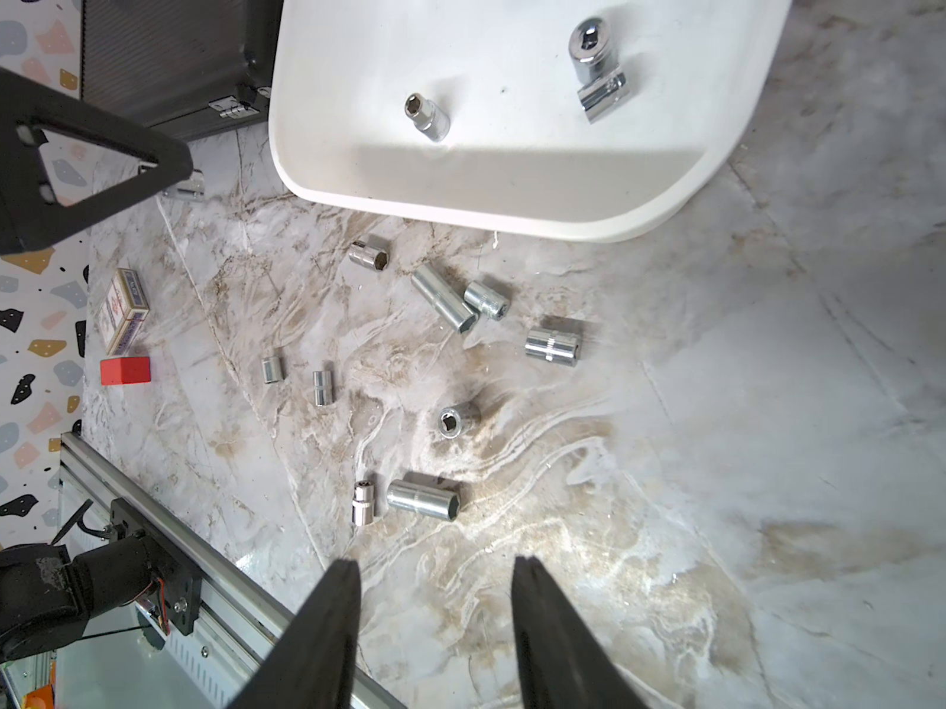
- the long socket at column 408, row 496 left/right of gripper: left
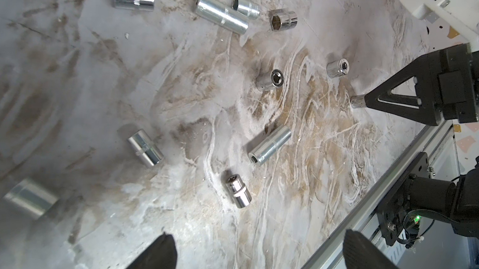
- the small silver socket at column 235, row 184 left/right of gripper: left
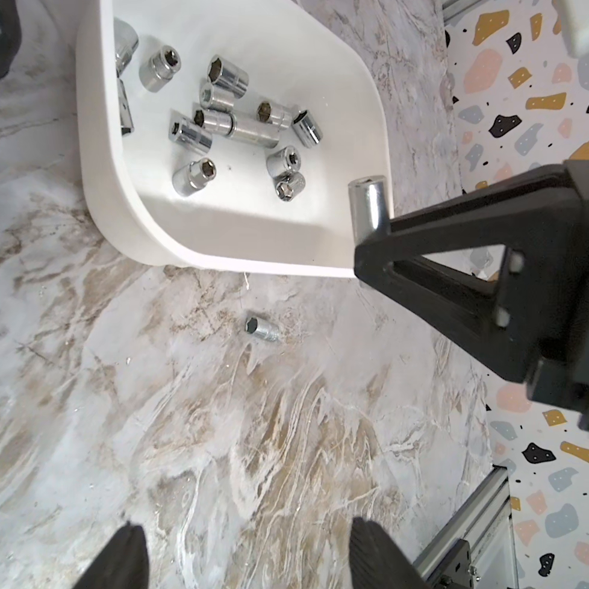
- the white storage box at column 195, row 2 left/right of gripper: left
